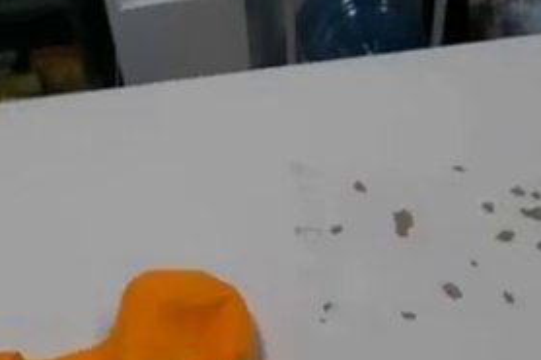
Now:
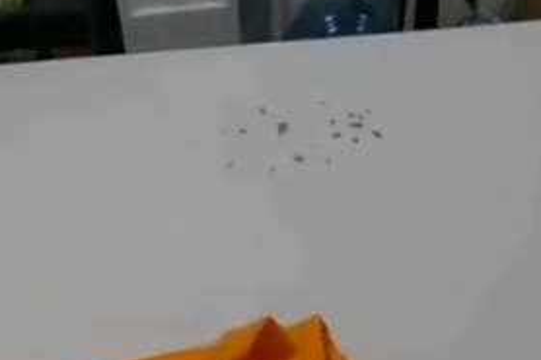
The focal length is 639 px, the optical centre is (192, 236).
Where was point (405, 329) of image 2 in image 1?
out of view
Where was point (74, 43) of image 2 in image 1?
[58, 43]
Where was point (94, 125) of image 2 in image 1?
[81, 225]
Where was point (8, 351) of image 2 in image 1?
out of view
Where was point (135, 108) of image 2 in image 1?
[146, 187]
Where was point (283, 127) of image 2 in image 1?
[406, 222]
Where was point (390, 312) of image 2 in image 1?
out of view
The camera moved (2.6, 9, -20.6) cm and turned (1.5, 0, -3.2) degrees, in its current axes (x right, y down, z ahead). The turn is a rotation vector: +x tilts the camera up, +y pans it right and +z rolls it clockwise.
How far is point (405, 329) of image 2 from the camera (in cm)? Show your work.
Same point in image 1: out of view, so can't triangulate
Depth by eye ≈ 32.8 cm
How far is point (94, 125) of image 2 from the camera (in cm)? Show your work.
Same point in image 1: (81, 225)
Lens distortion: small
Without the rotation = (81, 225) rotated by (-1.5, 0, 3.2) degrees = (81, 236)
Parallax in y = 236 - 125 = 111 px
Pixels from centre = 236 - 236 = 0 px
Depth = (focal length * move down - pixels from centre * move ahead) / parallax = (639 * 9 - 0 * (-20.6)) / 111 = (5751 - 0) / 111 = 5751 / 111 = 51.8 cm
